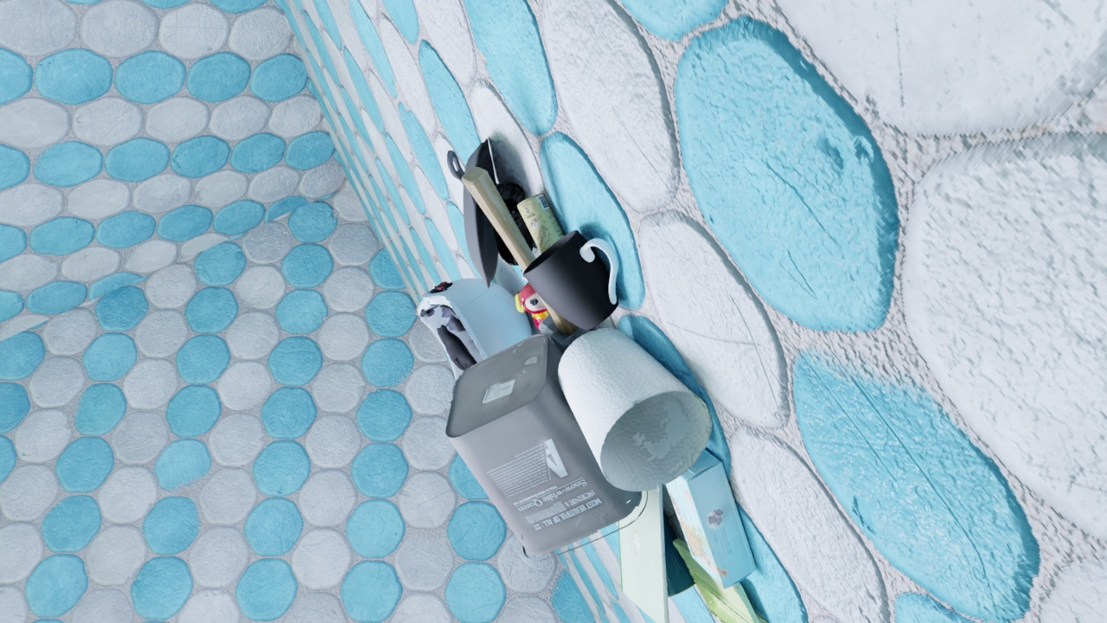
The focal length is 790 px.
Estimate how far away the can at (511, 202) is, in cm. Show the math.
Edges: (502, 182), (516, 265)
Real size ≈ 12.1 cm
Size in the image = sqrt((516 - 502)^2 + (265 - 182)^2) = 84 px
Depth = focal length * real size / size in the image = 790 * 12.1 / 84 = 113.8 cm
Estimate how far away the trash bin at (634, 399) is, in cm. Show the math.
Edges: (597, 328), (673, 479)
Real size ≈ 19.4 cm
Size in the image = sqrt((673 - 597)^2 + (479 - 328)^2) = 169 px
Depth = focal length * real size / size in the image = 790 * 19.4 / 169 = 90.7 cm
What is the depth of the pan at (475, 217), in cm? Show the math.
Edges: (483, 142), (486, 285)
Real size ≈ 19.3 cm
Size in the image = sqrt((486 - 483)^2 + (285 - 142)^2) = 143 px
Depth = focal length * real size / size in the image = 790 * 19.3 / 143 = 106.6 cm
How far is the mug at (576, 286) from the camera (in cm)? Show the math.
Edges: (548, 248), (611, 314)
Real size ≈ 10.7 cm
Size in the image = sqrt((611 - 548)^2 + (314 - 248)^2) = 91 px
Depth = focal length * real size / size in the image = 790 * 10.7 / 91 = 92.9 cm
